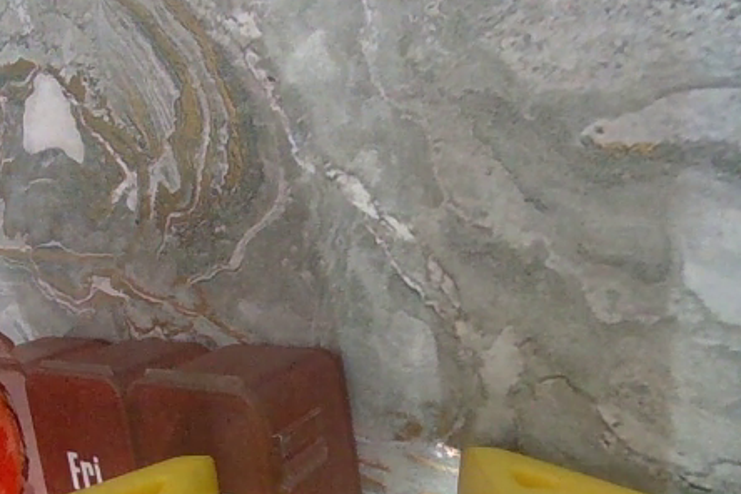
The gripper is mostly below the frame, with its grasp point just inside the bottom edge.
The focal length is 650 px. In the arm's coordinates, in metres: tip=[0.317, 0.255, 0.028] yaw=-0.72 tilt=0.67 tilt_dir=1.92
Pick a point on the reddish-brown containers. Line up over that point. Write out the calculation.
Reddish-brown containers: at (239, 461)
Where the gripper would land: (385, 448)
Error right in the picture ≈ -0.011 m
Error up in the picture ≈ 0.005 m
Picture right, in the arm's axes = (cos(yaw), sin(yaw)) = (cos(-0.72), sin(-0.72)) = (0.752, -0.659)
Picture up, in the arm's axes = (-sin(yaw), cos(yaw)) = (0.659, 0.752)
Move = error right × picture right + error up × picture up = -0.011 × (0.752, -0.659) + 0.005 × (0.659, 0.752) = (-0.005, 0.011) m
Goal = tip + move = (0.317, 0.255) + (-0.005, 0.011) = (0.312, 0.266) m
Length of the move = √((-0.005)² + 0.011²) = 0.012 m
Lined up to begin with (within 0.02 m)? 0.012 < 0.02, so yes
